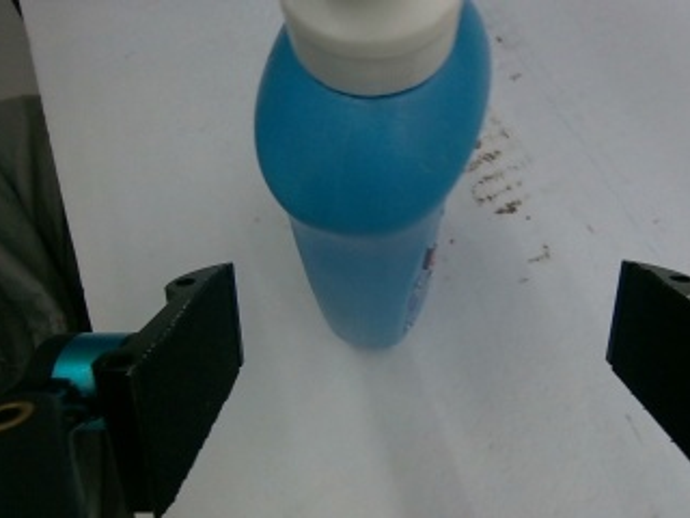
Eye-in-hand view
Distance of pixel (497, 326) from the lens? Reply in plain English. Maybe 0.245 m.
I want to know how far pixel (184, 229) is from the camera. Reply in plain English. It's 0.277 m away.
State how much farther from the camera pixel (113, 50) is than pixel (257, 283). Reply in plain English. About 0.063 m further away.
Tell me which of pixel (95, 59) and pixel (290, 143) is more distant from the lens. Reply in plain English. Pixel (95, 59) is further away.
What is the depth value of pixel (548, 91)? Reply in plain English. Around 0.292 m.
Pixel (548, 91) is how far from pixel (113, 50)? Reply in plain English. My estimate is 0.291 m.
